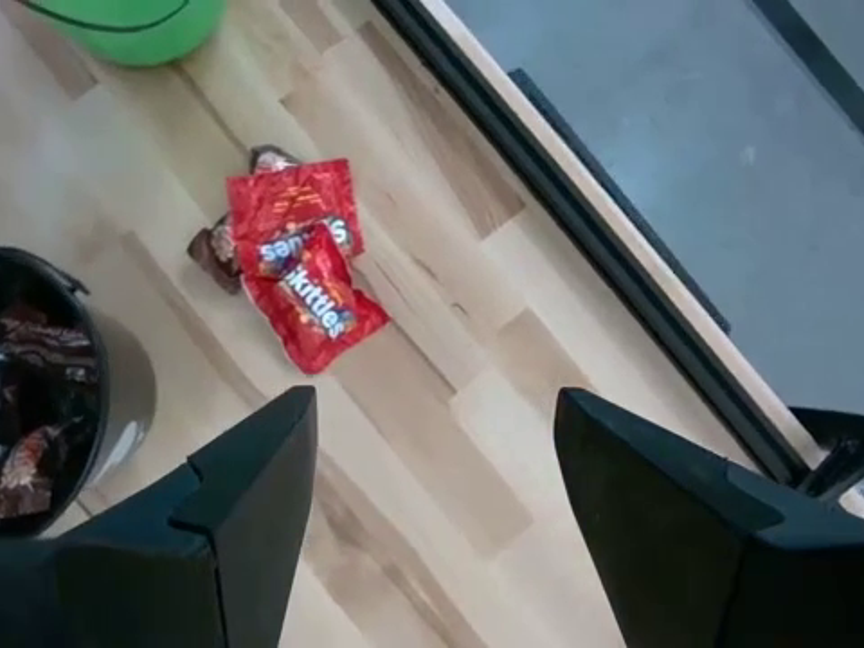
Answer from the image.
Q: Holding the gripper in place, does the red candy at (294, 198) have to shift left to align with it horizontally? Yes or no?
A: No
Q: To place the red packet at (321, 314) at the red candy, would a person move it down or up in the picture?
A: Up
